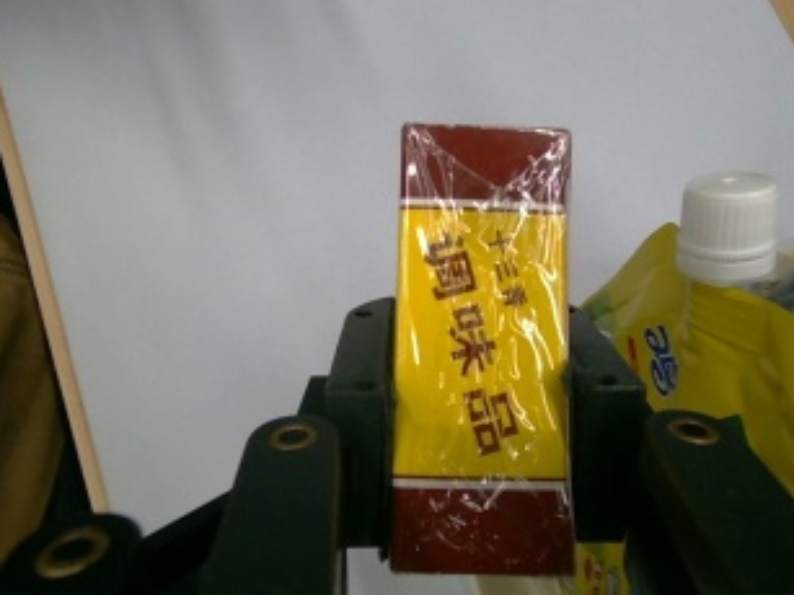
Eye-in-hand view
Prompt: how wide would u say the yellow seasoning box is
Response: roughly 0.025 m

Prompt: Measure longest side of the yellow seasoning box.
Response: roughly 0.064 m

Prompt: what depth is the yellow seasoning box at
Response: roughly 0.078 m

